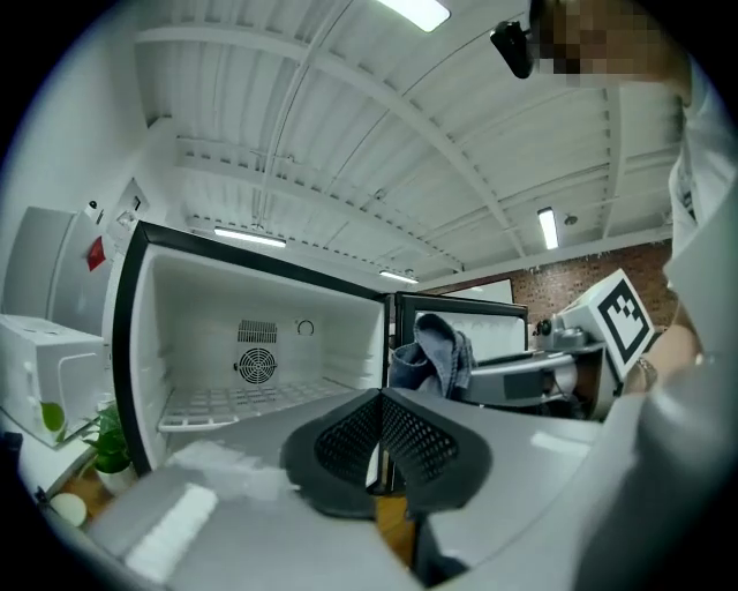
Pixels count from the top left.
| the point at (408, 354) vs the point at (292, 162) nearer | The point at (408, 354) |
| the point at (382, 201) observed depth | 7 ft |
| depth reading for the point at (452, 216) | 8 ft |
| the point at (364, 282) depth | 14 ft |
